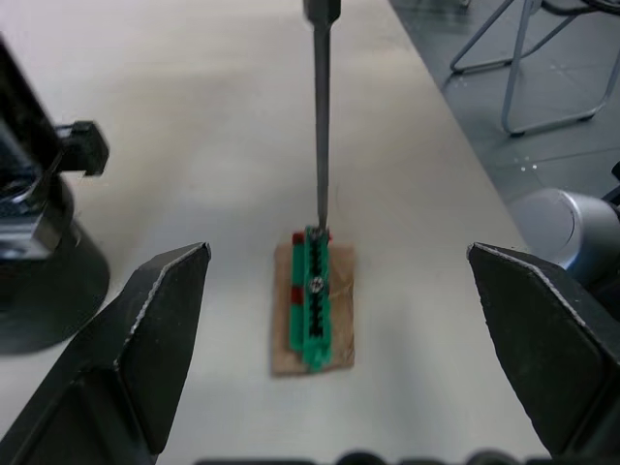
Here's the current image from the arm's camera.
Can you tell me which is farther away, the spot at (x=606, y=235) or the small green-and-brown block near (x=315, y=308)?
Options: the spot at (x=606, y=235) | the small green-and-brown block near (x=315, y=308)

the spot at (x=606, y=235)

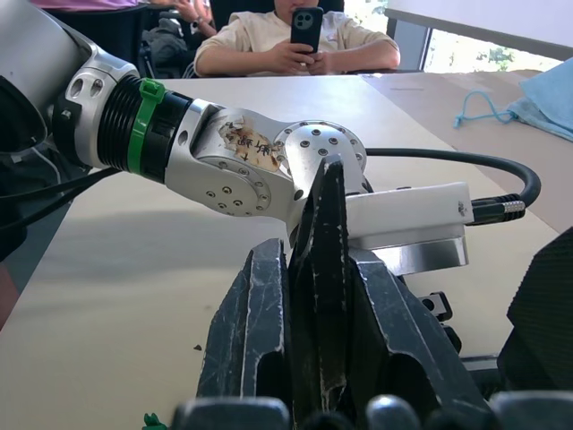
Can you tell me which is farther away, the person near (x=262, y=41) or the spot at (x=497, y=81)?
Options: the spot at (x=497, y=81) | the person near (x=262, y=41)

the person near (x=262, y=41)

